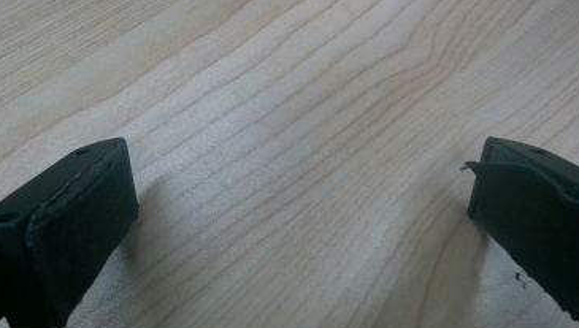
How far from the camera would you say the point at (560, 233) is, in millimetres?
Approx. 66 mm.
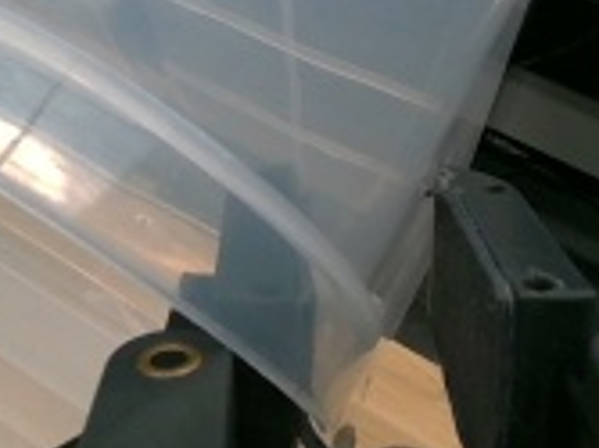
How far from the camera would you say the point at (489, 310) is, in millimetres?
Approx. 79 mm.
